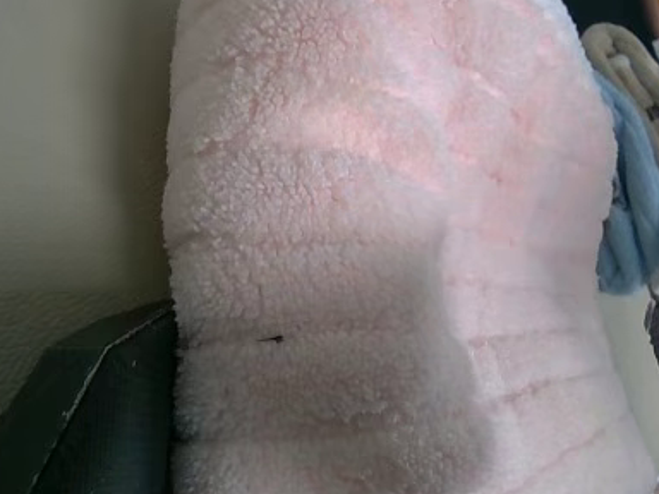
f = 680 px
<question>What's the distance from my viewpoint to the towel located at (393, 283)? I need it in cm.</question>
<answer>8.6 cm</answer>
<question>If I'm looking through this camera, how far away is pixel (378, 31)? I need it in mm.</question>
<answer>95 mm</answer>
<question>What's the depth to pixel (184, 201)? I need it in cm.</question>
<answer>8.4 cm</answer>
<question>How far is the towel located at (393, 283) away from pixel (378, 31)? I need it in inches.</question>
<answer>1.4 in</answer>
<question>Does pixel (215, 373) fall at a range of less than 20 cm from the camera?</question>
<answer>yes</answer>
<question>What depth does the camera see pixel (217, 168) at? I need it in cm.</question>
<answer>8.5 cm</answer>
